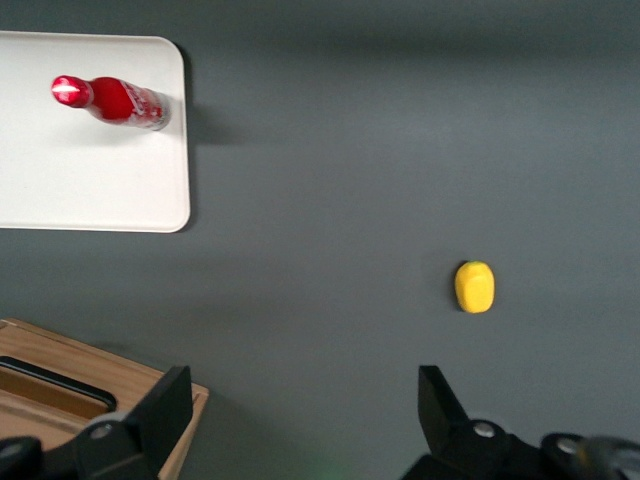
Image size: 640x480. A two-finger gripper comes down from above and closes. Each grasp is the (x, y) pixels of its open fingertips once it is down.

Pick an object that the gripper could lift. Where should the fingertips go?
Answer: [[444, 286], [496, 282]]

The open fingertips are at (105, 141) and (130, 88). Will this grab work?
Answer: No

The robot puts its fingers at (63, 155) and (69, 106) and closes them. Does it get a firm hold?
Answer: No

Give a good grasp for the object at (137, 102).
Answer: [[88, 122], [95, 71]]

